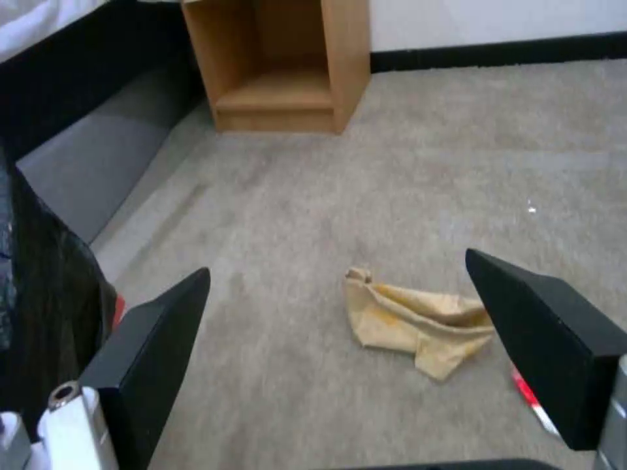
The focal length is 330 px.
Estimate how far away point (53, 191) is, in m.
0.649
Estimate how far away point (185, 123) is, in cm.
107.8
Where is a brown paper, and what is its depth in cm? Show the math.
Position in the image: (443, 328)
Opposite edges: (347, 310), (481, 346)
Span in pixels = √((481 − 347)² + (346 − 310)²) = 139 px
Actual span ≈ 16.4 cm
Distance from the camera = focal length × actual span / span in pixels = 330 × 16.4 / 139 = 38.9 cm
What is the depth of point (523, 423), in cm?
34.4
